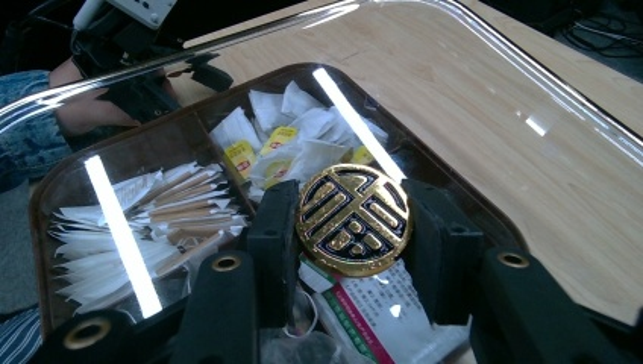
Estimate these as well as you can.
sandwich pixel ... No sandwich visible.
the round gold knob depth estimate (m) ... 0.088
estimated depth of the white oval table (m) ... No white oval table in view.
